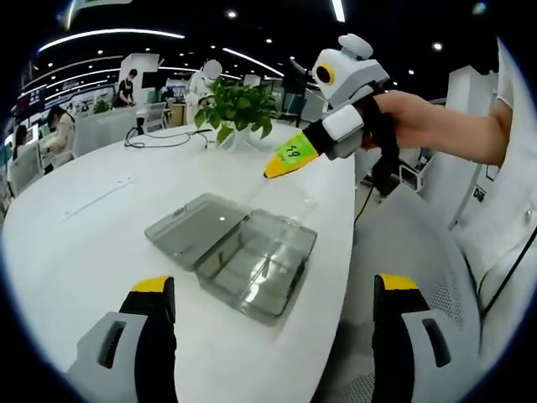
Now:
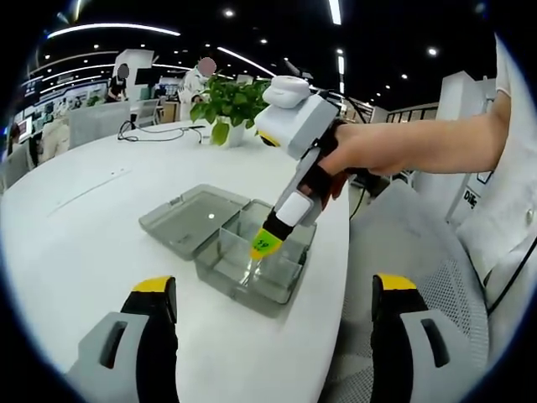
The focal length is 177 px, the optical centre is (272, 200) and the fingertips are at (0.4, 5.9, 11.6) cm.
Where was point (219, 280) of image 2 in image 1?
[219, 290]
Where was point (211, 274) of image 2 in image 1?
[211, 285]
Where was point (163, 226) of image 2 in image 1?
[167, 236]
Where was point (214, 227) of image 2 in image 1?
[216, 237]
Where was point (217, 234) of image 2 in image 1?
[219, 245]
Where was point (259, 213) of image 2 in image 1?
[260, 223]
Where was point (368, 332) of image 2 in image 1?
[368, 335]
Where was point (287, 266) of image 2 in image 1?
[286, 276]
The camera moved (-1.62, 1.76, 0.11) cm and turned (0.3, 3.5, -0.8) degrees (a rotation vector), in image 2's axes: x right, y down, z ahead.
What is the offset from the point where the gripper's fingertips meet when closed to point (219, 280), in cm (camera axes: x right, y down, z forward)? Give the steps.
In image 1: (219, 290)
Lens distortion: too large to triangulate
Estimated depth: about 16.8 cm
Right of the camera: about -5.6 cm
Down from the camera: about 8.4 cm
From the fingertips = (right, down, depth) - fingertips = (-5.6, 8.4, 16.8) - (0.4, 5.9, 11.6) = (-6.0, 2.5, 5.2) cm
Is that point where the fingertips would close? no
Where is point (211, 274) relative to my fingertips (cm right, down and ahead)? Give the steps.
In image 1: (211, 285)
Lens distortion: too large to triangulate
Estimated depth: about 17.1 cm
Right of the camera: about -6.6 cm
Down from the camera: about 8.0 cm
From the fingertips = (right, down, depth) - fingertips = (-6.6, 8.0, 17.1) - (0.4, 5.9, 11.6) = (-7.0, 2.1, 5.5) cm
Is that point where the fingertips would close? no
